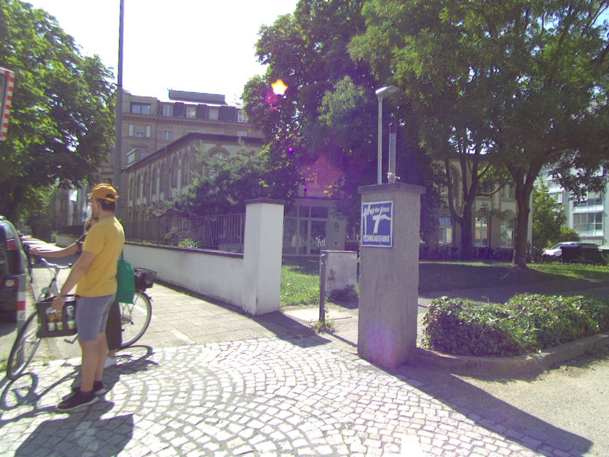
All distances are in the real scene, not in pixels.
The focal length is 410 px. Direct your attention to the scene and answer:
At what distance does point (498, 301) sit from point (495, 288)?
2440 mm

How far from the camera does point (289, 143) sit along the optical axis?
22822mm

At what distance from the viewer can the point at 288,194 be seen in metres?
23.6

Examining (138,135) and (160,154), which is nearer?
(160,154)

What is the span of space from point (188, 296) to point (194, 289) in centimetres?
58

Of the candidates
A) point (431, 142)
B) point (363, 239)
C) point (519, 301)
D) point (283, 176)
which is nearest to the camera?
point (363, 239)

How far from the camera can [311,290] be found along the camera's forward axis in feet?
28.3

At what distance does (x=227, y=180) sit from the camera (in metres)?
21.3

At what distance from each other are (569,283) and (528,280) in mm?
1151

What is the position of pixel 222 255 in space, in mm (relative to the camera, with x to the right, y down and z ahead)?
(-1634, 508, 8188)

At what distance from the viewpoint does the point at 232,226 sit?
823 centimetres

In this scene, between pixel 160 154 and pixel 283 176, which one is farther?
pixel 160 154

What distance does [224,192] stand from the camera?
838 inches

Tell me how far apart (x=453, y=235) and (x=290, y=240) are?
40.1ft

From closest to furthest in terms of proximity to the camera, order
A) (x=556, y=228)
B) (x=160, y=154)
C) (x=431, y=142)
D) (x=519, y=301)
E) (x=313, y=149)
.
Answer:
(x=519, y=301) < (x=431, y=142) < (x=313, y=149) < (x=160, y=154) < (x=556, y=228)

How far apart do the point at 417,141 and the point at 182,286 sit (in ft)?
26.7

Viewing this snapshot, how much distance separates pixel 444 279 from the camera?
11.4 m

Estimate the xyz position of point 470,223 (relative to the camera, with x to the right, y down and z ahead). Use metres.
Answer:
(12.32, -0.36, 29.72)

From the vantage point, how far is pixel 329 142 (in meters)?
14.6

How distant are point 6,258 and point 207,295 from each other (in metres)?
3.63

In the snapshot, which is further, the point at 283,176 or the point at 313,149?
the point at 283,176

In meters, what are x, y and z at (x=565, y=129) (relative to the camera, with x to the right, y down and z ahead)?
(5.97, -2.18, 9.10)

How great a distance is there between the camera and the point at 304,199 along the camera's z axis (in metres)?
26.3
